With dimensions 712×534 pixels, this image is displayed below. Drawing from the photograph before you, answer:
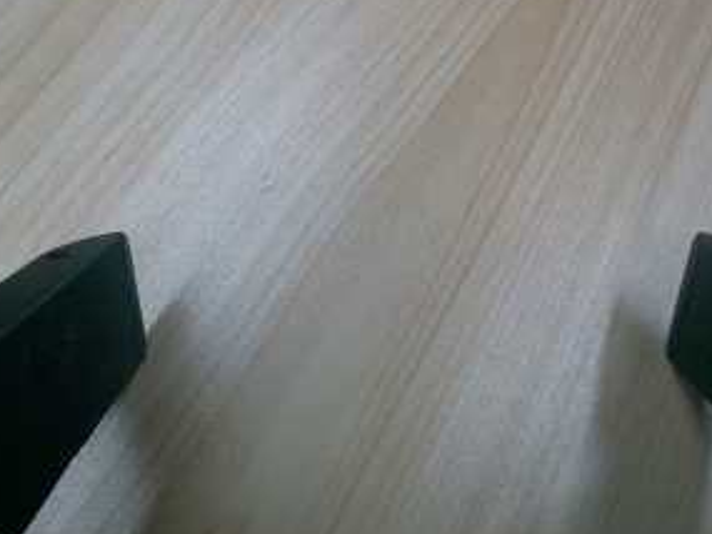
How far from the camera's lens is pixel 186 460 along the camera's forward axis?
3.49 inches

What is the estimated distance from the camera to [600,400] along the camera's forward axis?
0.091 m

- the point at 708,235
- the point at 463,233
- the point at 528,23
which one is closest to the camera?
the point at 708,235

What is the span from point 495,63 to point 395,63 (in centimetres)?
2.2

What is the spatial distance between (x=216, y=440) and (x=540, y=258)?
0.217 feet

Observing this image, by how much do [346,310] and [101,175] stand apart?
2.24 inches

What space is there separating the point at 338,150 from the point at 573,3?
69 mm

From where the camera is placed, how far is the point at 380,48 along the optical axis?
0.398 ft

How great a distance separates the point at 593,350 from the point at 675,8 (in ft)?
0.293

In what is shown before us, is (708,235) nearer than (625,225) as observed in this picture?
Yes

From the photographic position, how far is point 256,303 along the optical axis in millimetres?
99

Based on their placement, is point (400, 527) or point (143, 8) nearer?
point (400, 527)

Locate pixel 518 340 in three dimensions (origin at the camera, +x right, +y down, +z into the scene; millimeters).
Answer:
(29, 13, 96)

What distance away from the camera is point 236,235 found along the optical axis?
0.104 metres

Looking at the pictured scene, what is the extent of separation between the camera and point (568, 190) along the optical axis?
107 millimetres

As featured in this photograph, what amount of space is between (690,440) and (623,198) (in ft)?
0.152

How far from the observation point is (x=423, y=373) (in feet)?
0.307

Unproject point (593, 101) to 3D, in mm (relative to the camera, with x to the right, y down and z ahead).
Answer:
(51, -36, 115)

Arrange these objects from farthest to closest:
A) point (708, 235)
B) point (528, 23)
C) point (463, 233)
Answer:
point (528, 23) > point (463, 233) > point (708, 235)

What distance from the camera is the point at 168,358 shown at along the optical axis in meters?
0.095

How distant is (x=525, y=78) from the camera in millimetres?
118

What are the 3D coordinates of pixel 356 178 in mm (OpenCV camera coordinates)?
(0, -18, 108)
